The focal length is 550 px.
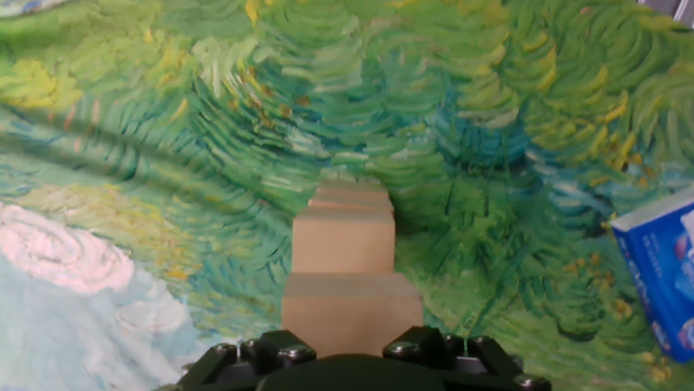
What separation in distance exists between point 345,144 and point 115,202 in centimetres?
24.0

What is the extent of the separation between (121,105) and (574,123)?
1.481 feet

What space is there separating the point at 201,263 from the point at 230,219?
54 millimetres

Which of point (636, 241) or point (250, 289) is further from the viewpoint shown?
point (250, 289)

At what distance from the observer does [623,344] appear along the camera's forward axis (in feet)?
1.840

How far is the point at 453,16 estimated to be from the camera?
1.761 ft

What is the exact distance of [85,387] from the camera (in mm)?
580

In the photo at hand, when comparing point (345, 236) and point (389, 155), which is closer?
point (345, 236)

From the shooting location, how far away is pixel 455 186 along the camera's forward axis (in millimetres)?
552

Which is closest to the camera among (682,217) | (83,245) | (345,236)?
(345,236)

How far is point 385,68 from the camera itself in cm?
54.3

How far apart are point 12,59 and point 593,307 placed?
632 mm

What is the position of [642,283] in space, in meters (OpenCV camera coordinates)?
(0.284, 0.084, 0.527)

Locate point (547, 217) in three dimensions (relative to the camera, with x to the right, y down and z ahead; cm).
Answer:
(20.2, 2.2, 55.2)

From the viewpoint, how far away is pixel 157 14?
0.545m

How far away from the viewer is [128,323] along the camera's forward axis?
573 millimetres

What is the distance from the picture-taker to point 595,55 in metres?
0.536

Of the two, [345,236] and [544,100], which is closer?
[345,236]

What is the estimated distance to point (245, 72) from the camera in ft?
1.797

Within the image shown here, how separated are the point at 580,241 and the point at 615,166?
0.083 meters

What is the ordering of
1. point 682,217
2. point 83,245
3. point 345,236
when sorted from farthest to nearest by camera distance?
1. point 83,245
2. point 682,217
3. point 345,236

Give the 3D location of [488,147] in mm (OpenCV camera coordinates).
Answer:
(142, -48, 547)

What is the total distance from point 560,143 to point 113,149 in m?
0.446
